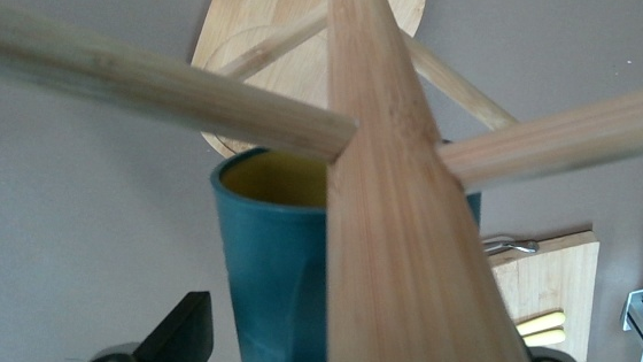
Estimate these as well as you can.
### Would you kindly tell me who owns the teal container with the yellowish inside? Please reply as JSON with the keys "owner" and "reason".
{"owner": null, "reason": "The photo can't show who owns it, so I can't tell."}

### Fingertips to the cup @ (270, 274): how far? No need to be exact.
The cup @ (270, 274) lies roughly 3 inches from the fingertips.

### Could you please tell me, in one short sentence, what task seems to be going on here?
The gripper seems to be handling or approaching a wooden rack with pegs on a grey surface.

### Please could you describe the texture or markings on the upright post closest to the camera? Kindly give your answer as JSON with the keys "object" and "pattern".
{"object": "upright post", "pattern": "wood grain with fine lines running along its length"}

